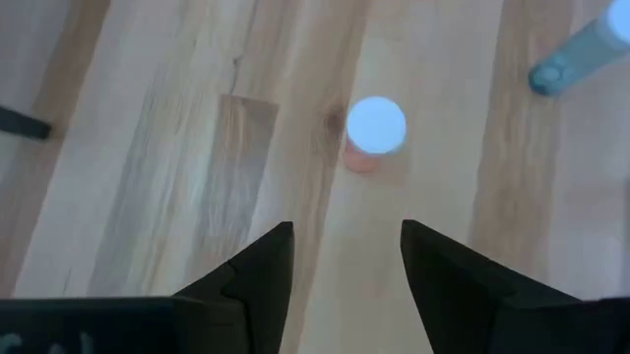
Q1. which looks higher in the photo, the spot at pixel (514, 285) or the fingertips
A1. The fingertips

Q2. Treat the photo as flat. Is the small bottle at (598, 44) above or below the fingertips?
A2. Above

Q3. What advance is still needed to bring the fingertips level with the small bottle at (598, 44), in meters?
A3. 0.072 m

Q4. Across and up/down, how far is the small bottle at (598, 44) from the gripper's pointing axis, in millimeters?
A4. Right 126 mm, then up 65 mm

